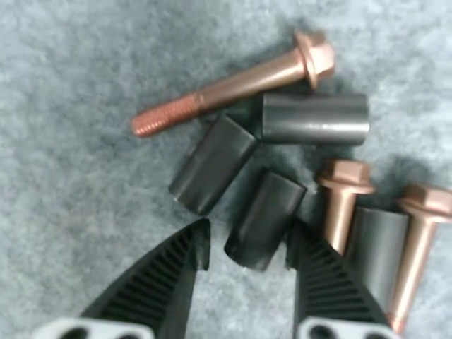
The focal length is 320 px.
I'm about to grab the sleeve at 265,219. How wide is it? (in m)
0.015
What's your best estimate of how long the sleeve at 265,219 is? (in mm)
33
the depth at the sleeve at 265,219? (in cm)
10.5
